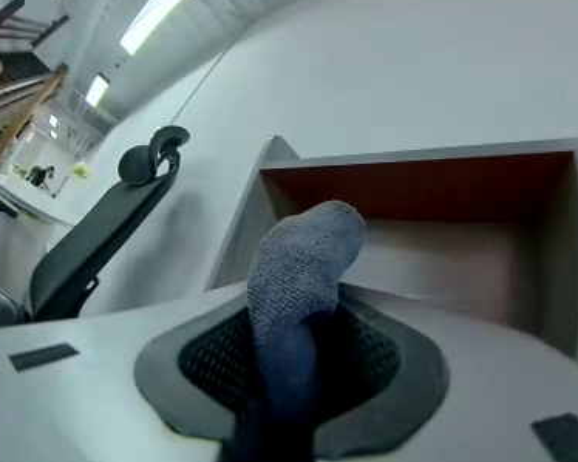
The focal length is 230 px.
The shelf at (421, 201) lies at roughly 225 millimetres from the camera.
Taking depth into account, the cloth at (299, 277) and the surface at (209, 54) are 2084 millimetres apart.
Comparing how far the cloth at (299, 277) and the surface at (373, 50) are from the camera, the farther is the surface at (373, 50).
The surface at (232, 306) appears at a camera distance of 88 millimetres.
